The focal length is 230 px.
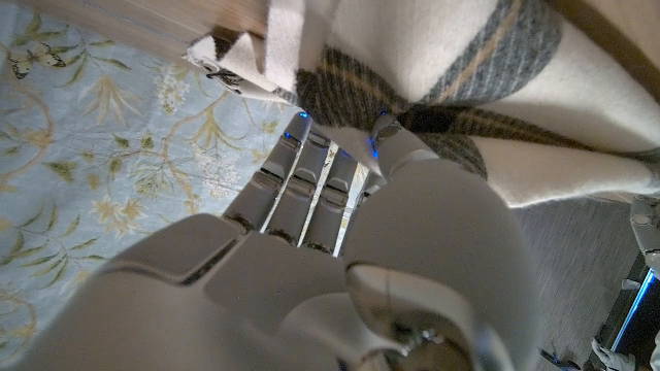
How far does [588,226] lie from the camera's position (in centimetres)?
148.1

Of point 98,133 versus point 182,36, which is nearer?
point 182,36

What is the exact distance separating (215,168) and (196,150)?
2.35 inches

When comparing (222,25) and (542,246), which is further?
(542,246)

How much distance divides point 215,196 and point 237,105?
242mm

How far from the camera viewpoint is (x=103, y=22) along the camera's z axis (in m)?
0.361

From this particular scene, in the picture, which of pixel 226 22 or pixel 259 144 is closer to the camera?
pixel 226 22

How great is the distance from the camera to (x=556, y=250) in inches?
62.69

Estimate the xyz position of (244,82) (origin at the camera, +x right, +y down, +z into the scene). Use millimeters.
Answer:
(-159, -183, 410)

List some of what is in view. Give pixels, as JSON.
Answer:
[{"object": "scarf", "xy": [443, 62]}]

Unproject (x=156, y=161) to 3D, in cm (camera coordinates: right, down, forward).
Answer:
(-44.7, -7.5, 57.7)

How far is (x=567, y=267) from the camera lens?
153.4 centimetres

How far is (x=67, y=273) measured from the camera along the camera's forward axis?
0.559m

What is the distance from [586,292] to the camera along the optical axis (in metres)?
1.452

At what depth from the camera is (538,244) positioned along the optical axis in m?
1.675

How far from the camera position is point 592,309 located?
1.423m

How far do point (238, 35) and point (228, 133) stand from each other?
0.421 metres

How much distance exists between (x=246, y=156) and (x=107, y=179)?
319mm
